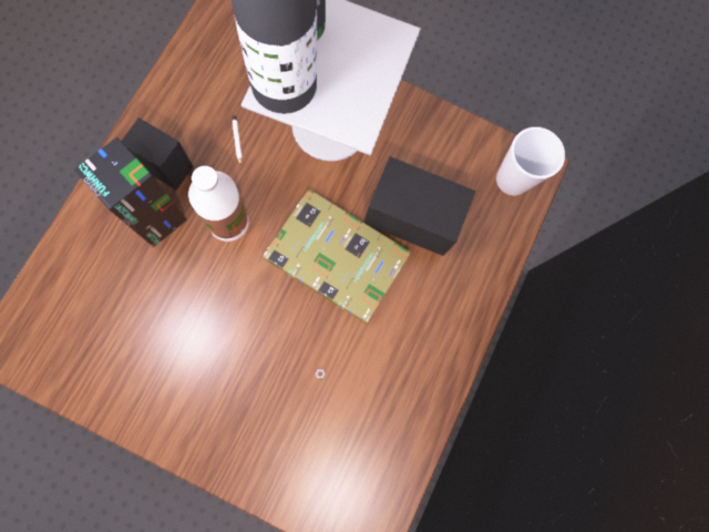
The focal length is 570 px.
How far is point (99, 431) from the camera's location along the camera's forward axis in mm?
835

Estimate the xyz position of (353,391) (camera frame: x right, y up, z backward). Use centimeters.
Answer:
(-0.1, -19.0, -86.8)

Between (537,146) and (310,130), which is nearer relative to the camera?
(310,130)

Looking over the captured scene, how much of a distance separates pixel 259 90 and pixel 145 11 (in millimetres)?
1190

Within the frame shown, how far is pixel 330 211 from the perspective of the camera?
0.901 m

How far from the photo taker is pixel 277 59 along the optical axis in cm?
63.1

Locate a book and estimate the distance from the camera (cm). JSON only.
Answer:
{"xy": [337, 256], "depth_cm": 88.6}

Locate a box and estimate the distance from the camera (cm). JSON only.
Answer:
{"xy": [131, 192], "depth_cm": 71.0}

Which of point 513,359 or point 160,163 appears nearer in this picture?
point 160,163

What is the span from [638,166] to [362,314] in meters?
1.186

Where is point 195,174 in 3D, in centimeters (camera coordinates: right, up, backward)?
(-20.0, 11.5, -72.1)

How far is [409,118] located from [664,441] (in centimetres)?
60.7

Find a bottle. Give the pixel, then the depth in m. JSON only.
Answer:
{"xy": [218, 204], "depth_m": 0.759}

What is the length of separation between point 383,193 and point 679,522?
0.529 meters

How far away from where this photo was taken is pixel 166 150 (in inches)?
32.50

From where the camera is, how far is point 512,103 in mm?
1677

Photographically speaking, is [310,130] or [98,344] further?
[98,344]

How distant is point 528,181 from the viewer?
2.817 ft

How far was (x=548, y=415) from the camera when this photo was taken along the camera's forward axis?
97.8 cm

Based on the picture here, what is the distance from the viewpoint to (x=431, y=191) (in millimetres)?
845
